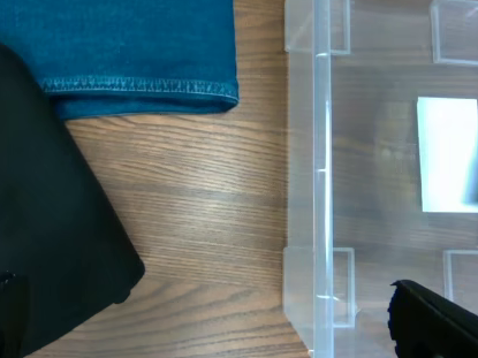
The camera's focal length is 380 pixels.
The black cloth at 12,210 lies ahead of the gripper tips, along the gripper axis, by 7.0 inches.
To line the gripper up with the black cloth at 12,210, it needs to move 6.2 inches left.
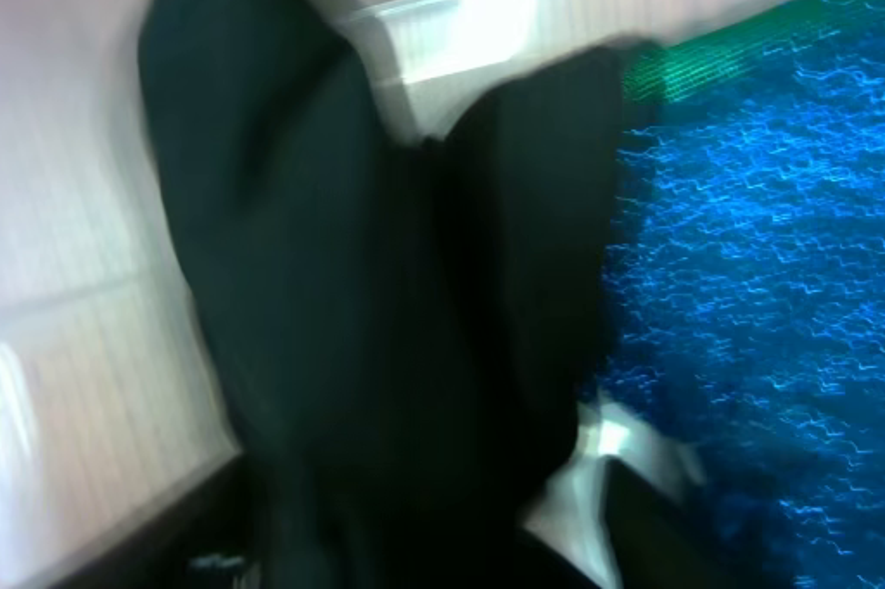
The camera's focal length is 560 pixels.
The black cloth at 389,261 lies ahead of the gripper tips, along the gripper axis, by 3.7 inches.
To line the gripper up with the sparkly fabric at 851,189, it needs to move 4.4 inches right.
